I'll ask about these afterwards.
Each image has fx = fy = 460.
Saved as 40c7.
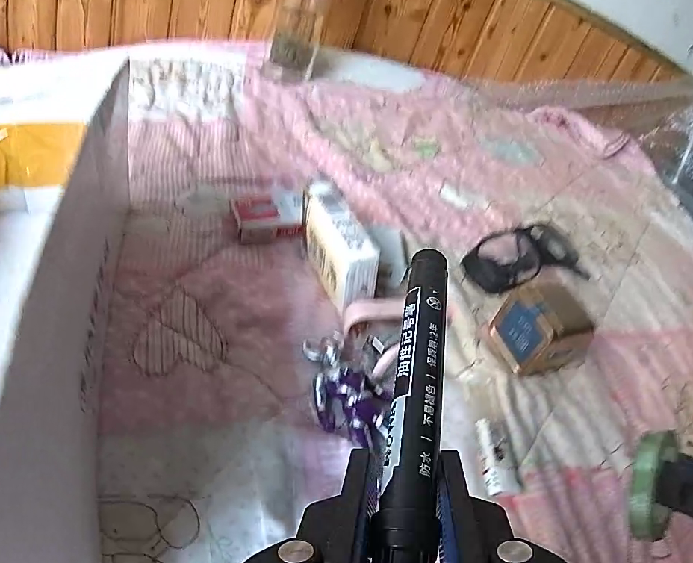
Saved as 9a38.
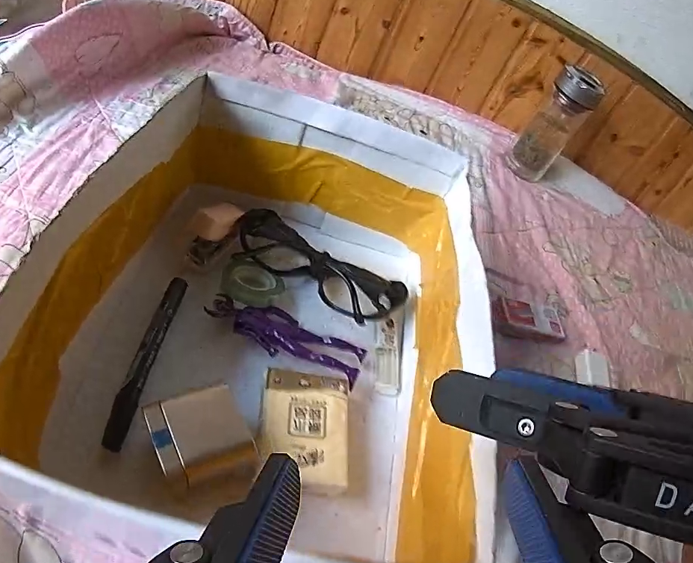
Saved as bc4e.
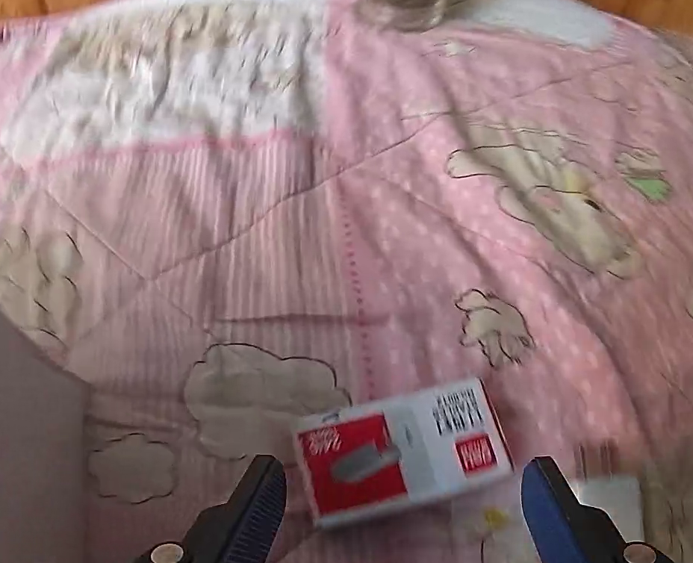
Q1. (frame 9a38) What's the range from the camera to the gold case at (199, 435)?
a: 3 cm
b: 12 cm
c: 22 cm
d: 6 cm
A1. c: 22 cm

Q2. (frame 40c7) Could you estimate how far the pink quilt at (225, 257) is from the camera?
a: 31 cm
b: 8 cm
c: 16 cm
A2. a: 31 cm

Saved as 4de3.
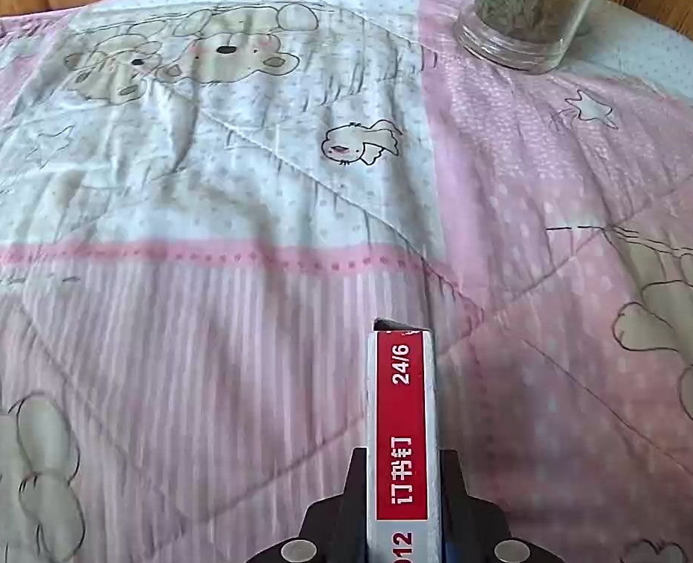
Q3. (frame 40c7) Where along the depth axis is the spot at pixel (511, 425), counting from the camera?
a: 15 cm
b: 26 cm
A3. b: 26 cm

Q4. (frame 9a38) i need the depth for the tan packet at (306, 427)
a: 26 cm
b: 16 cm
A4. a: 26 cm

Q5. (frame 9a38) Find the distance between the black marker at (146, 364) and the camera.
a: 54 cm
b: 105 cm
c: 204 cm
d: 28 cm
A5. d: 28 cm

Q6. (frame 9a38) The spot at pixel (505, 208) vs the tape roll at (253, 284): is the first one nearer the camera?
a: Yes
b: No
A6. b: No

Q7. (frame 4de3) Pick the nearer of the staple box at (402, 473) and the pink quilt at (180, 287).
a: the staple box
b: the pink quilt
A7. a: the staple box

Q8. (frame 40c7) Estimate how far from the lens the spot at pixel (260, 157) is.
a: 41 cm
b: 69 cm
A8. a: 41 cm

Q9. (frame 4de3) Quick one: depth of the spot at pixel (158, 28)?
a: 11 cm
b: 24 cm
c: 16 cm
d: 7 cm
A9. b: 24 cm

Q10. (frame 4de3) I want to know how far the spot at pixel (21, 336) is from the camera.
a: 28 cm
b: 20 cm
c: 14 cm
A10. c: 14 cm

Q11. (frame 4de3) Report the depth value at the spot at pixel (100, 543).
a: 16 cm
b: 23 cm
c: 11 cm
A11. c: 11 cm

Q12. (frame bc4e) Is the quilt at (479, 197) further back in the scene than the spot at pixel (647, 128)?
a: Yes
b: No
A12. b: No

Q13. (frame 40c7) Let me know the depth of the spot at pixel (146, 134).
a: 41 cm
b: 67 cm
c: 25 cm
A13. a: 41 cm

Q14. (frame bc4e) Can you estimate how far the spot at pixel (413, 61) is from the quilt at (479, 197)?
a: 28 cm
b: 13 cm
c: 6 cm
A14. b: 13 cm

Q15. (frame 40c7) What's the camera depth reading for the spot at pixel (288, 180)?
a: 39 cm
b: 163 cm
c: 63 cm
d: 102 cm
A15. a: 39 cm

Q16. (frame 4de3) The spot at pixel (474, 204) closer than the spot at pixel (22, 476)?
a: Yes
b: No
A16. b: No

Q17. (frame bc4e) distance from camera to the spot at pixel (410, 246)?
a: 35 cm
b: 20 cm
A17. b: 20 cm

